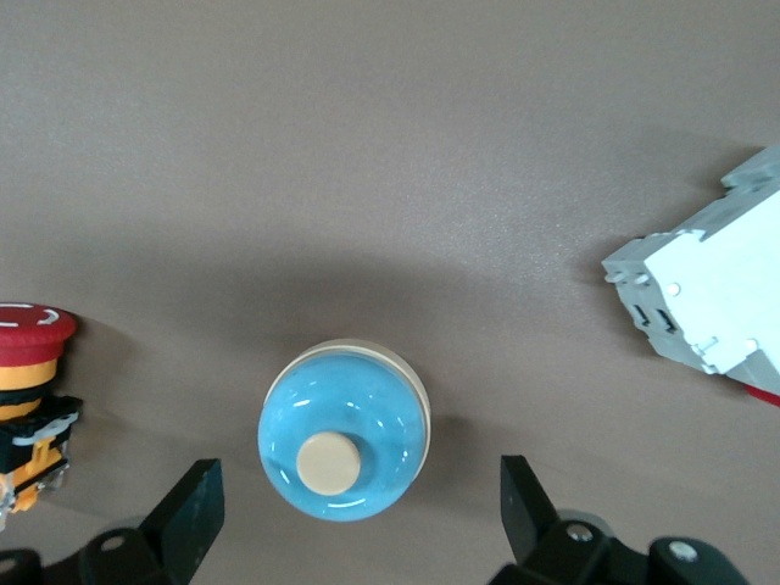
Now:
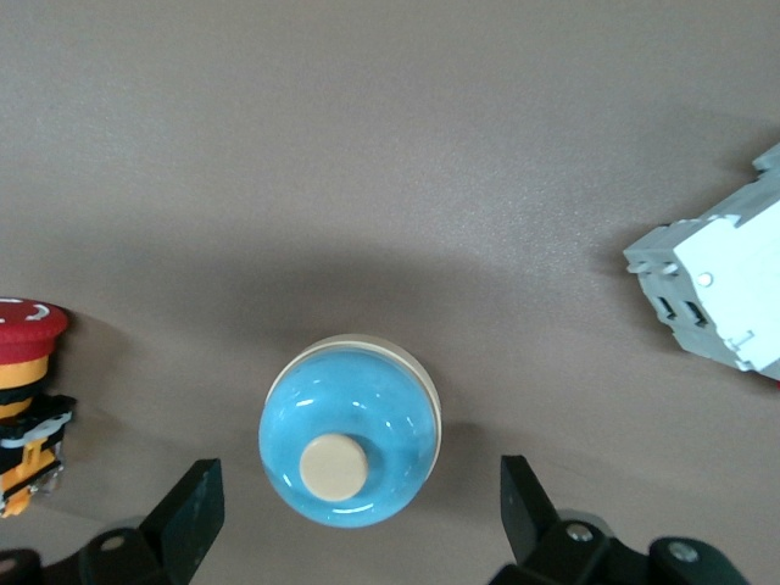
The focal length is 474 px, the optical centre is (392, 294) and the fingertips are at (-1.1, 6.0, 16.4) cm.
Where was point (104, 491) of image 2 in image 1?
[109, 489]
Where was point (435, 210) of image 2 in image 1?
[426, 222]
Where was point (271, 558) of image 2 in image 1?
[269, 553]
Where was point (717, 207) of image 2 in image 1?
[687, 222]
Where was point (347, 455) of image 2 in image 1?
[341, 452]
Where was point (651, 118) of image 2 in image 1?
[627, 138]
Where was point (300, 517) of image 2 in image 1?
[297, 511]
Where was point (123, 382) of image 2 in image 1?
[128, 383]
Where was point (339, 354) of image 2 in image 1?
[334, 357]
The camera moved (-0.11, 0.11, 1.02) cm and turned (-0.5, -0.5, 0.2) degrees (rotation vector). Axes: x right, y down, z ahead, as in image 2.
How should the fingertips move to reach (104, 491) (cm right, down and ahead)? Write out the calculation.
In image 1: (109, 489)
Lens distortion: small, but the parallax is too slight for a reliable depth
Depth ≈ 18.5 cm
Right of the camera ≈ -11.4 cm
Down from the camera ≈ 7.8 cm
Offset = (right, down, depth) − fingertips = (-11.4, 7.8, 18.5) − (-1.1, 6.0, 16.4) = (-10.3, 1.8, 2.1) cm
Between the fingers? no
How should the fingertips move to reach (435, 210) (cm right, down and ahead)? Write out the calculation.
In image 1: (426, 222)
Lens distortion: small
Corrected for the turn = (426, 222) rotated by (0.5, 0.5, -0.2) degrees = (430, 218)
Disparity in y = 218 − 210 = 8 px, too small to triangulate
Depth ≈ 16.8 cm
Right of the camera = (x − centre x) × depth ÷ focal length = (435 − 392) × 16.8 ÷ 474 = 1.5 cm
Down from the camera = (y − centre y) × depth ÷ focal length = (210 − 294) × 16.8 ÷ 474 = -3.0 cm
Offset = (right, down, depth) − fingertips = (1.5, -3.0, 16.8) − (-1.1, 6.0, 16.4) = (2.6, -9.0, 0.4) cm
Between the fingers? no
